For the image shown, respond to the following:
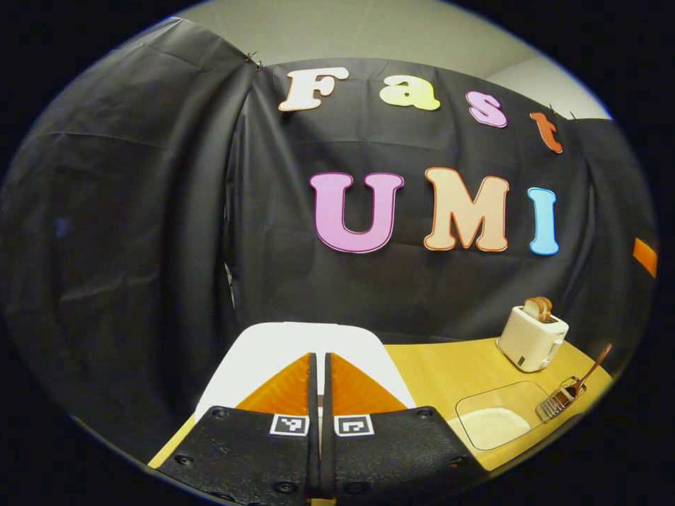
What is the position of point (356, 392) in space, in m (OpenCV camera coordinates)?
(0.011, 0.080, 0.093)

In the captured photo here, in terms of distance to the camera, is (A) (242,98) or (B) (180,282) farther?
(A) (242,98)

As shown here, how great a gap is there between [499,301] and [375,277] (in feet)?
1.732

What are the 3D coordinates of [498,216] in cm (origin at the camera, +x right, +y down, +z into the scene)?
(60.1, -15.3, 66.8)

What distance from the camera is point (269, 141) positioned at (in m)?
0.734

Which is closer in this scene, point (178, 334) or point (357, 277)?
point (178, 334)

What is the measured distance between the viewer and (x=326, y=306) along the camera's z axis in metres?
0.775

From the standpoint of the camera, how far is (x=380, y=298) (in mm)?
753

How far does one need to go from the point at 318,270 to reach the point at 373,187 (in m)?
0.372

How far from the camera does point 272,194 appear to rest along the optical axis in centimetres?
73.6

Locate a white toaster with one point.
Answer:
(531,338)

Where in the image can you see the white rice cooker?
[287,345]

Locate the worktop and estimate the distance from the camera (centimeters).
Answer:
[442, 365], 49.8 centimeters

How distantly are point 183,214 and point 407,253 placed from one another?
71.1 centimetres

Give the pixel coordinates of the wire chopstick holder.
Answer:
(556, 401)

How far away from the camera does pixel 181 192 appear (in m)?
0.516

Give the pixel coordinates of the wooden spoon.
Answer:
(579, 384)

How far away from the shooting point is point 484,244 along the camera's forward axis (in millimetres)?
687

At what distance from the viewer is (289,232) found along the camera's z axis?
74.5cm

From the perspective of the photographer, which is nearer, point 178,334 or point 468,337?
point 178,334

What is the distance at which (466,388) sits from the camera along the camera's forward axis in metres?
0.390

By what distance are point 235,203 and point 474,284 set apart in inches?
35.62
